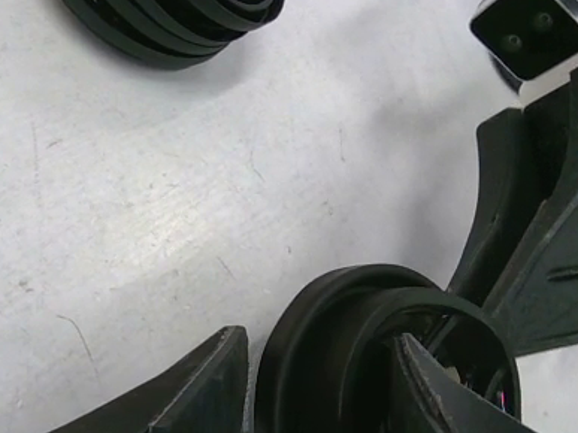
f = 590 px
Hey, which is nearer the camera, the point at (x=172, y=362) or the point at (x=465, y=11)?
the point at (x=172, y=362)
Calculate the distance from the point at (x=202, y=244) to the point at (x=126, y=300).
4.3 cm
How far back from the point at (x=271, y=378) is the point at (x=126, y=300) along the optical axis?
8.2 cm
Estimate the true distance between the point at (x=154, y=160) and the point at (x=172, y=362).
8.7 cm
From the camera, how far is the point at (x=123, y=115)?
26.1 cm
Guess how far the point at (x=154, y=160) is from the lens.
26.0 cm
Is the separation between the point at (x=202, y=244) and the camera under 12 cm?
nope
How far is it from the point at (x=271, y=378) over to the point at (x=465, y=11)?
39.5 cm
